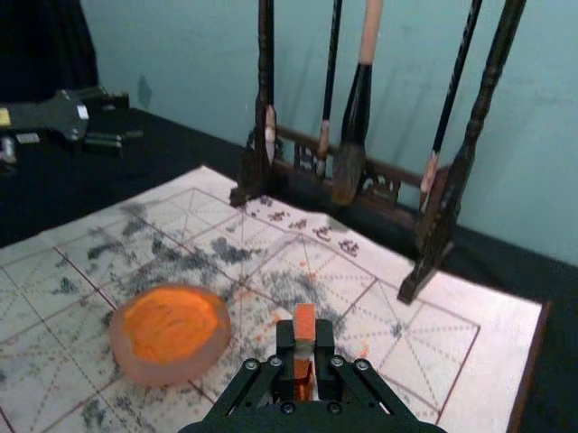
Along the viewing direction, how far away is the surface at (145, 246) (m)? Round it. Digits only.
0.40
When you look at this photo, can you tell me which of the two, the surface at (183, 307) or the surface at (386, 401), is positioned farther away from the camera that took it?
surface at (183, 307)
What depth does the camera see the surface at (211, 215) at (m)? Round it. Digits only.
0.46
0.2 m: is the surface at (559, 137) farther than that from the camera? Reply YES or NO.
YES
